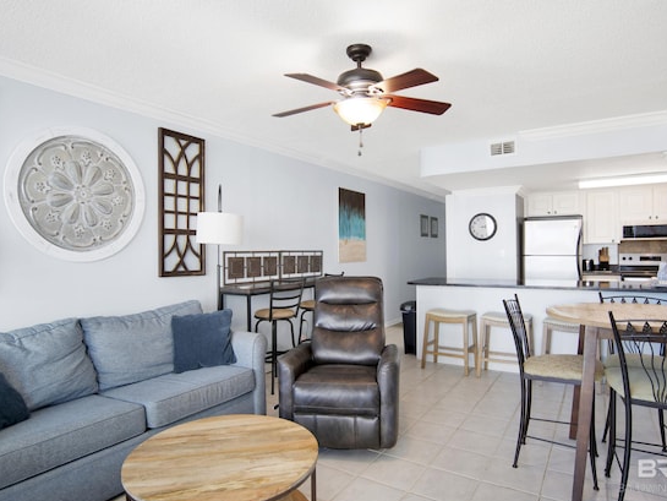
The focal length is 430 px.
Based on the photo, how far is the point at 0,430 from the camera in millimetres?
2051

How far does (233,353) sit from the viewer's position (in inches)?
128

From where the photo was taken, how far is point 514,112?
3729mm

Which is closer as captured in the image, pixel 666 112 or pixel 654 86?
pixel 654 86

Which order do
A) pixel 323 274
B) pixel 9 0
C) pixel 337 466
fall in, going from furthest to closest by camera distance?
pixel 323 274
pixel 337 466
pixel 9 0

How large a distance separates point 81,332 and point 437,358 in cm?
366

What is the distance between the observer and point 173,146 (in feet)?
12.4

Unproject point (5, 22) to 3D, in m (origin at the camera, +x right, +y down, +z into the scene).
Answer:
(-1.73, -1.20, 2.27)

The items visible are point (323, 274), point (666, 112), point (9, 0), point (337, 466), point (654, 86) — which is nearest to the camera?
point (9, 0)

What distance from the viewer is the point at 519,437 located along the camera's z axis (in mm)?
2633

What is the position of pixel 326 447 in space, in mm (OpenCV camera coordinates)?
(-49, 1282, 2820)

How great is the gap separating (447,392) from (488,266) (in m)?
2.44

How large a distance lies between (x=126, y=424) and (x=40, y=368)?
616 millimetres

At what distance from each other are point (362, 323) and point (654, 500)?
1.94m

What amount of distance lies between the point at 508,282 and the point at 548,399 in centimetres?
154

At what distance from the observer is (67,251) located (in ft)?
9.91

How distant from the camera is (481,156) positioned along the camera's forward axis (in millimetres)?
4653

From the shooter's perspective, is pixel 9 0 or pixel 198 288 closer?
pixel 9 0

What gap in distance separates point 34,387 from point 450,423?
9.00 ft

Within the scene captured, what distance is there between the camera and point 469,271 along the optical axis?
6.00 meters

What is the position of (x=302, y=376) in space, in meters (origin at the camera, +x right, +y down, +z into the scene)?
(-0.21, 0.84, 2.90)

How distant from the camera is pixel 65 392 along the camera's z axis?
2516 millimetres

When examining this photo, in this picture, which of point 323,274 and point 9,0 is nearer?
point 9,0
